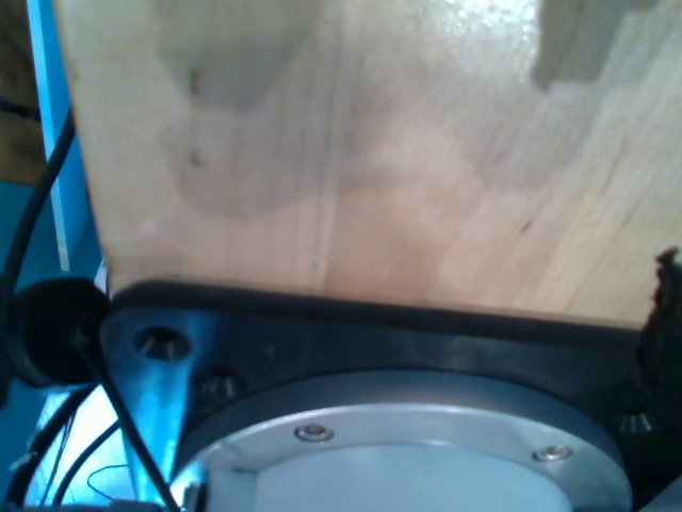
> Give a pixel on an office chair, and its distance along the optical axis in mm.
I can't tell, because I don't see any office chair.
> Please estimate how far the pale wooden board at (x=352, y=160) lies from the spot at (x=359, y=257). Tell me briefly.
Somewhere around 23 mm.
